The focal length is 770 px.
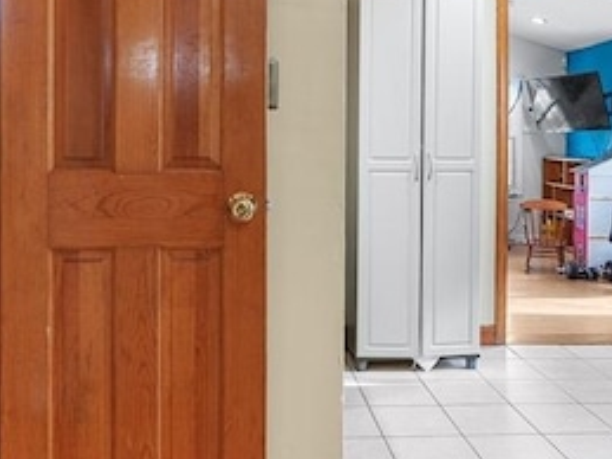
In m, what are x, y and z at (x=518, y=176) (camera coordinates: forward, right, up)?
(9.79, 2.66, 0.69)

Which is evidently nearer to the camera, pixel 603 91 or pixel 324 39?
pixel 324 39

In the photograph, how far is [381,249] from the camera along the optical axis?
394 centimetres

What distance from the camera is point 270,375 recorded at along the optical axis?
196cm

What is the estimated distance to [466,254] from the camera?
4.03m

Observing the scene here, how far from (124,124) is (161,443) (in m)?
0.76

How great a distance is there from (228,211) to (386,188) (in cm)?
217

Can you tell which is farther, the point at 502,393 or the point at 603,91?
the point at 603,91

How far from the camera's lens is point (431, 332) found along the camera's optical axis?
4007 mm

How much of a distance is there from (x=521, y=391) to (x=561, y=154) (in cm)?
655

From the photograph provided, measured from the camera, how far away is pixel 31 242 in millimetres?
1789

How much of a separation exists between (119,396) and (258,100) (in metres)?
0.77

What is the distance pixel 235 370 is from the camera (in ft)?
6.10

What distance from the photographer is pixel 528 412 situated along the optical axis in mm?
3423

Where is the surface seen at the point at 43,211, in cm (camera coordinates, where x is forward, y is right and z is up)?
(179, -61, 4)

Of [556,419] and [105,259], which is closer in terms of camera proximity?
[105,259]

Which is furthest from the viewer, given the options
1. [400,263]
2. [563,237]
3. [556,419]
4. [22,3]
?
[563,237]

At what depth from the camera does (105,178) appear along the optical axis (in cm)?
179

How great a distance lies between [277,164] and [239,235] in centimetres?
22

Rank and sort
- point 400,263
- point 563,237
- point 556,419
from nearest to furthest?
point 556,419 → point 400,263 → point 563,237

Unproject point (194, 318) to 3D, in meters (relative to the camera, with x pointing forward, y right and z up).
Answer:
(1.87, -0.27, -0.21)

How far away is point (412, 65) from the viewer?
385 centimetres

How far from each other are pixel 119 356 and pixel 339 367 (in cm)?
54
